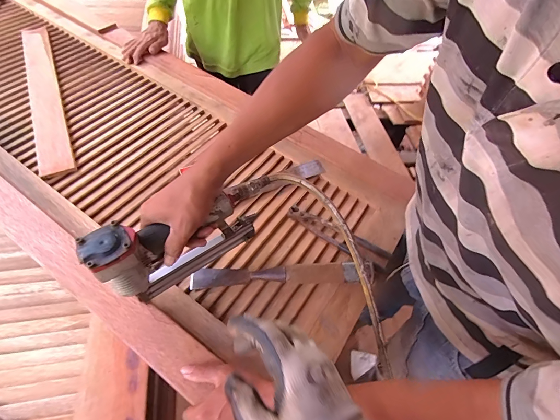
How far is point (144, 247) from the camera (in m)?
0.42
